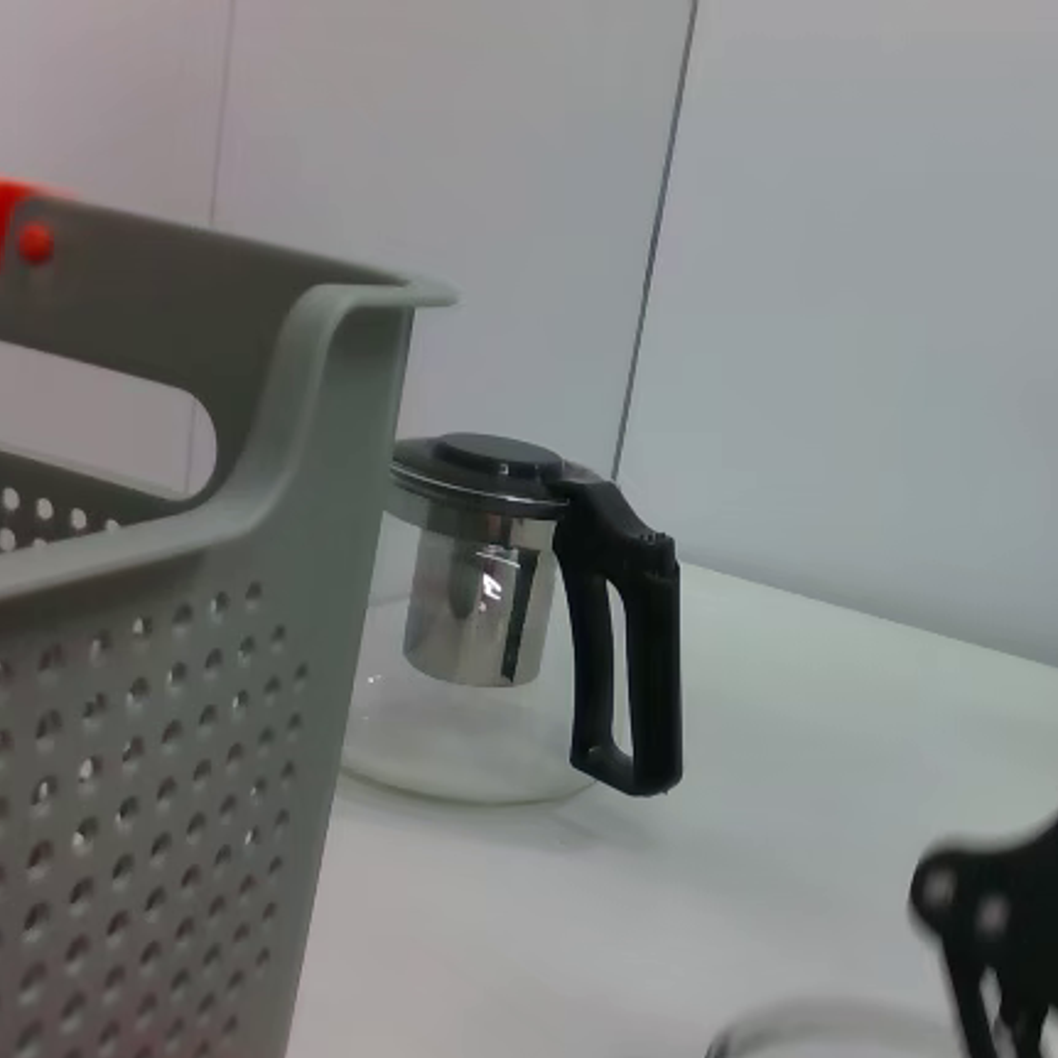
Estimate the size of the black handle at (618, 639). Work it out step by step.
Real size: about 10.7 cm
Edge pixels: (616, 486), (621, 790)
Size in pixels = sqrt((621 - 616)^2 + (790 - 486)^2) = 304 px
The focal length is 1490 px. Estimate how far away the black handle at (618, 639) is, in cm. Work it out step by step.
Depth = focal length * real size / size in pixels = 1490 * 10.7 / 304 = 52.4 cm
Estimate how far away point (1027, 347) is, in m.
0.876
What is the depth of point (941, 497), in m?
0.912
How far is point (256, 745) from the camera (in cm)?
27.7
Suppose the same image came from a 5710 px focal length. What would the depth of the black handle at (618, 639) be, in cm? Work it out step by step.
Depth = focal length * real size / size in pixels = 5710 * 10.7 / 304 = 201.0 cm
